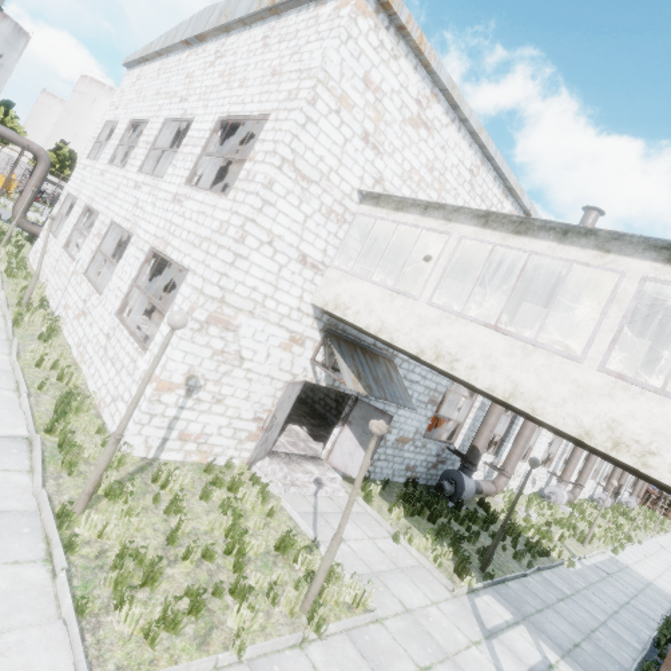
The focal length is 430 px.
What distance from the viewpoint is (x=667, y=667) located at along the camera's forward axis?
5.31 meters

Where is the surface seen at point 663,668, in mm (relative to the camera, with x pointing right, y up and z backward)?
(3985, -4018, -5330)

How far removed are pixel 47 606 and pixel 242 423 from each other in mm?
5563

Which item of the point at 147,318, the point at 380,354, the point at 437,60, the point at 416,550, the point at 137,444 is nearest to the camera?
the point at 137,444

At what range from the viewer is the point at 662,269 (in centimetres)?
581

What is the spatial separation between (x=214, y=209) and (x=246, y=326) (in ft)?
9.23

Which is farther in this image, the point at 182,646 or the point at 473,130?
the point at 473,130

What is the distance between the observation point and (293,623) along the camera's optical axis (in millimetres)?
6933

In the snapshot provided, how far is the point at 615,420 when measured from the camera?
5726 millimetres

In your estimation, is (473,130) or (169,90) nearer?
(473,130)

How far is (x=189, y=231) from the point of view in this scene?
1029cm

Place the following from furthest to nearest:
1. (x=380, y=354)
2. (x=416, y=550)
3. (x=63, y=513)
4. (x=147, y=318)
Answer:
(x=147, y=318), (x=380, y=354), (x=416, y=550), (x=63, y=513)

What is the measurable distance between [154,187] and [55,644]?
454 inches

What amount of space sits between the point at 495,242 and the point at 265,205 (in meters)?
4.73

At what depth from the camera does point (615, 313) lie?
19.9 feet

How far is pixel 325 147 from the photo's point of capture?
30.6 feet

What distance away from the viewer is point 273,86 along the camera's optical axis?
980 cm

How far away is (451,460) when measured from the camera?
18353 mm

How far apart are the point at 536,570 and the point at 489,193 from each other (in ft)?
40.7

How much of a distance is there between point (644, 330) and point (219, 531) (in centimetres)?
937

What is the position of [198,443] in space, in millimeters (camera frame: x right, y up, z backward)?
(-3112, -2419, -10109)

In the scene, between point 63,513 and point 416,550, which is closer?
point 63,513

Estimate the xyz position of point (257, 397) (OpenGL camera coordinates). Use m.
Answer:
(-1.90, -1.48, -10.69)
